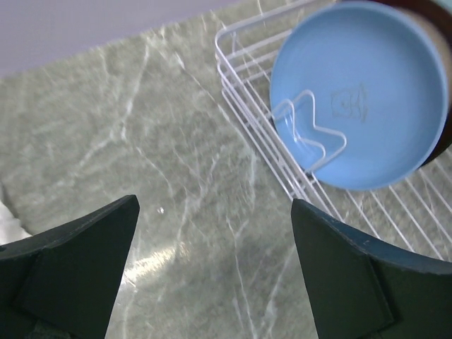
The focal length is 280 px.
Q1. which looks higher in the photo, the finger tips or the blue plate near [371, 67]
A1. the blue plate near [371, 67]

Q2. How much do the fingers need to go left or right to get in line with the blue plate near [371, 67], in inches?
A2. right: 6.0 inches

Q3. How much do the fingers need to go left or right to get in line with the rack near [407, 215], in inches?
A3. right: 10.3 inches

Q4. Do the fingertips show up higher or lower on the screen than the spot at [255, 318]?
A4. higher

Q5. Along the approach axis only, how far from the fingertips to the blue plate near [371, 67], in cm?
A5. approximately 17.9 centimeters

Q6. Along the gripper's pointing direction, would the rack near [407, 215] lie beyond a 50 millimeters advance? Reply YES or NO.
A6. YES

